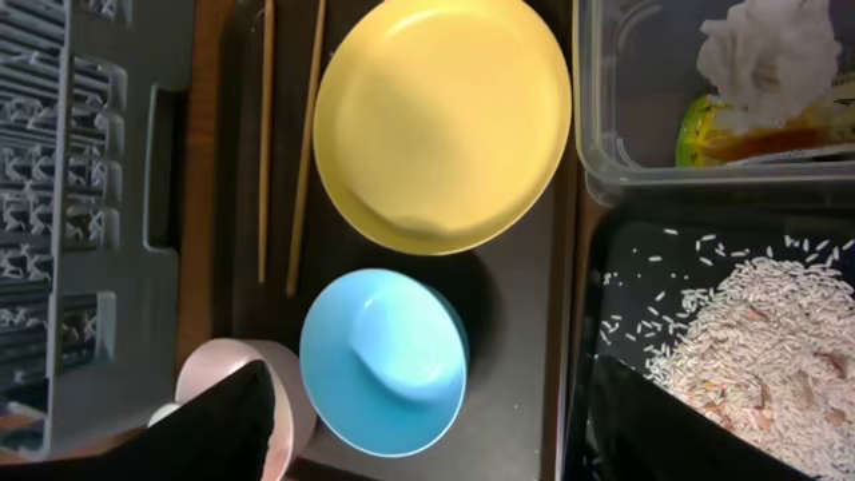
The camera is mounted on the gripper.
Which sideways error, right or left from the camera's view, does the gripper have when the white tissue is the reference? Left
With pixel x increasing to the right, is the image centre's x minus the white tissue's x-coordinate positive or negative? Negative
